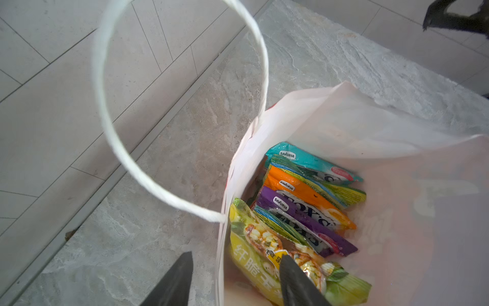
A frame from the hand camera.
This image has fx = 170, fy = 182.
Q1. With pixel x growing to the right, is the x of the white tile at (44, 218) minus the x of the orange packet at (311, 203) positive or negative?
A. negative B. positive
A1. A

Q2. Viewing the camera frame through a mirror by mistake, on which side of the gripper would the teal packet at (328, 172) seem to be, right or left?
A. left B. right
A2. A

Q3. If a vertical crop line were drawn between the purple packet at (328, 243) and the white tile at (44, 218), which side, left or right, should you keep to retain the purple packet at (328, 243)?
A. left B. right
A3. B

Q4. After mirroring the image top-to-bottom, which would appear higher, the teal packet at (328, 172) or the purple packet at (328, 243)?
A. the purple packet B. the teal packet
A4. A

